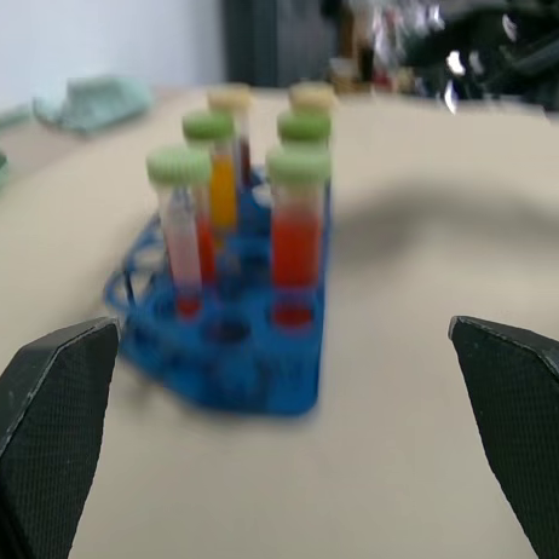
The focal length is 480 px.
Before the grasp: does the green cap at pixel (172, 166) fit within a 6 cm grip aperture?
Yep.
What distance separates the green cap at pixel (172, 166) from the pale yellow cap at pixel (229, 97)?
0.145 m.
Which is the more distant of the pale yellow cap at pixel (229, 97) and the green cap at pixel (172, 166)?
The pale yellow cap.
